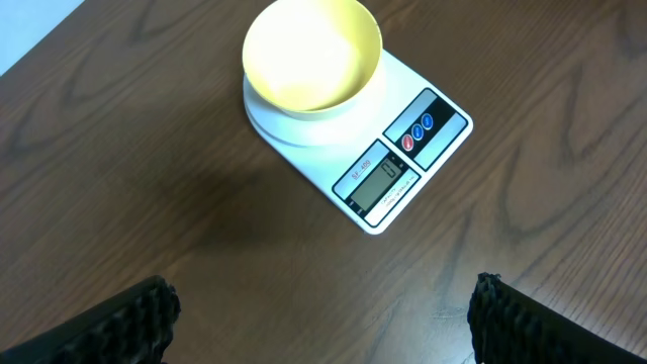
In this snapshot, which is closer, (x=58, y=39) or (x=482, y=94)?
(x=482, y=94)

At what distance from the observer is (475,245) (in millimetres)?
305

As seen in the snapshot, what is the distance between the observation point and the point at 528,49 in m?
0.351

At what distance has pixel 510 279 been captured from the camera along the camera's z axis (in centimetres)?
29.5

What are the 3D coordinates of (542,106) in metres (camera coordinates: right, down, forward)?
(0.221, -0.078, 0.333)

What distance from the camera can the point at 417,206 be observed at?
1.046 ft

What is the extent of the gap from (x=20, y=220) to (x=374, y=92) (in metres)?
0.404

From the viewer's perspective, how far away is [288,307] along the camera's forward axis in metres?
0.306

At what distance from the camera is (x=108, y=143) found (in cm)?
36.9

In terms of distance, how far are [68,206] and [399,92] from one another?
374 mm

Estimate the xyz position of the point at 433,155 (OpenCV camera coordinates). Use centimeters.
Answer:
(10.3, -2.6, 31.5)

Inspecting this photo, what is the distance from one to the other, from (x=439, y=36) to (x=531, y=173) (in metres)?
0.177

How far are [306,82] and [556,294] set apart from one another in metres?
0.298

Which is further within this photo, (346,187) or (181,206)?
(181,206)

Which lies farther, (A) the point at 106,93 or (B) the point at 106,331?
(A) the point at 106,93

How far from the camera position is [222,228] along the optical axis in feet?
1.086

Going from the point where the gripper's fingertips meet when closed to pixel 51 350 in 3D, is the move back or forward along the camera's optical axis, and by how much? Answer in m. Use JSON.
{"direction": "back", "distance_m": 0.037}

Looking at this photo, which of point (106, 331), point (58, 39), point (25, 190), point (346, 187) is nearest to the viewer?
point (106, 331)

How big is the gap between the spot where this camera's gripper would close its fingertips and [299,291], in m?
0.226

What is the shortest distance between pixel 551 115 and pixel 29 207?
56.4 cm

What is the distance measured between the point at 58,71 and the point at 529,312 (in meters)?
0.527

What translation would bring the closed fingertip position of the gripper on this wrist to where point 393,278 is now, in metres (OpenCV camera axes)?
(0.064, 0.055, 0.209)

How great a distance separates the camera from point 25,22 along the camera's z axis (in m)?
0.398

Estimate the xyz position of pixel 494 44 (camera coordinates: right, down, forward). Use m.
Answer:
(0.184, -0.150, 0.356)

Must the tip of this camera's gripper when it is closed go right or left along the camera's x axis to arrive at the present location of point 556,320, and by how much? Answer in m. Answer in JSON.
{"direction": "right", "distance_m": 0.050}

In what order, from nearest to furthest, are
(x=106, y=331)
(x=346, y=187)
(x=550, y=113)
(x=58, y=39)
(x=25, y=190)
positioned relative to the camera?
(x=106, y=331) → (x=346, y=187) → (x=550, y=113) → (x=25, y=190) → (x=58, y=39)

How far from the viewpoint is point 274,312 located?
306 millimetres
